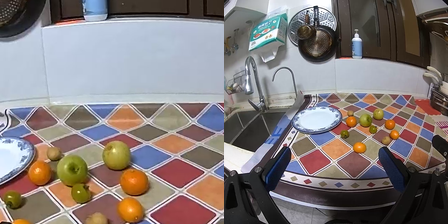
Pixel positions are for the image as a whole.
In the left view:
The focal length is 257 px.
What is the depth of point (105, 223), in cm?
30.9
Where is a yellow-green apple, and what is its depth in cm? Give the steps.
Position in the image: (117, 154)
Endpoints: (101, 155), (131, 155)
Span in pixels = 131 - 101 = 30 px
Physical span: about 5.0 cm
Depth = focal length * physical span / span in pixels = 257 * 5.0 / 30 = 42.8 cm
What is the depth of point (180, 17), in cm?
59.1
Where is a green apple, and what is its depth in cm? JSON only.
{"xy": [72, 170], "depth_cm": 38.8}
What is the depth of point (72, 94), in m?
0.644
